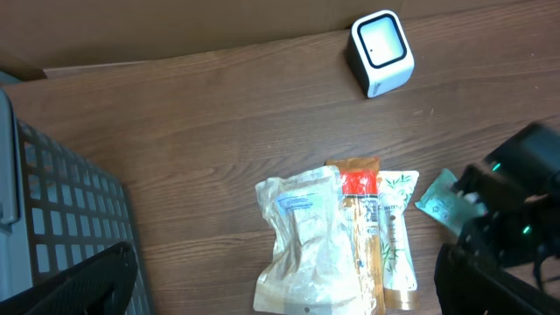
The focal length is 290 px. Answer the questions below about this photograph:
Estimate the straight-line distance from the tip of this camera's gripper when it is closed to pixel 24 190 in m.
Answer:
0.30

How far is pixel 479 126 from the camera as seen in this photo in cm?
51.8

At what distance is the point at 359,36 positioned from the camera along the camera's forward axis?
48.8 cm

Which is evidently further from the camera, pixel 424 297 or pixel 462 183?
pixel 424 297

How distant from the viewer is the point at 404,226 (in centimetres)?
44.2

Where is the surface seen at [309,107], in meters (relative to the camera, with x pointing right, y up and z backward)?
(0.054, 0.099, -0.549)

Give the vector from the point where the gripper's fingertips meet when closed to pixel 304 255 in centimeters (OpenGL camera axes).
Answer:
(3.6, -11.4, -33.4)

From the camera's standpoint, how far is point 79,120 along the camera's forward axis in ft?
1.89

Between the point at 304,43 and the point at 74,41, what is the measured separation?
47.2 cm

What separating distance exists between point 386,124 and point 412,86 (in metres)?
0.10

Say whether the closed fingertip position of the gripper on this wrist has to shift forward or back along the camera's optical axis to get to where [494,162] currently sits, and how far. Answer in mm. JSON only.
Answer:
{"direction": "forward", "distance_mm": 218}

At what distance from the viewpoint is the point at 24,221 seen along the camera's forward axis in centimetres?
25.6

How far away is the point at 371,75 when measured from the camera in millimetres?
491

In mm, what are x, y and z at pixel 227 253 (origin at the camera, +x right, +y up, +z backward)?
(-91, -162, -485)

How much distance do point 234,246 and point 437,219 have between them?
34.9 centimetres

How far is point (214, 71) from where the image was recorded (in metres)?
0.58

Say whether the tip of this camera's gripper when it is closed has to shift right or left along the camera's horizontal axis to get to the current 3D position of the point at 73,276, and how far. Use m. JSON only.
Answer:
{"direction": "left", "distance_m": 0.050}

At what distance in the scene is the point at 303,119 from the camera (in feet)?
1.78

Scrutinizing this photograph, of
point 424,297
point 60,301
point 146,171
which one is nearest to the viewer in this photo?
point 60,301

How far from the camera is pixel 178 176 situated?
0.53 meters

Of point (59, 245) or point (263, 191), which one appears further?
point (263, 191)

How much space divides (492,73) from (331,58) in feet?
1.02

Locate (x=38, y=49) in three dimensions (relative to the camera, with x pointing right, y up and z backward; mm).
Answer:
(-510, 229, -590)

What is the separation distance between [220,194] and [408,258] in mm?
324

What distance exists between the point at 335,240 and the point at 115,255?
395 mm

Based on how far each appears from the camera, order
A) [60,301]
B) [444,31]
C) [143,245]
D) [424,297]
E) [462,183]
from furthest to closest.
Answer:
[444,31], [143,245], [424,297], [462,183], [60,301]

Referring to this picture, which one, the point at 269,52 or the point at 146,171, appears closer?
the point at 146,171
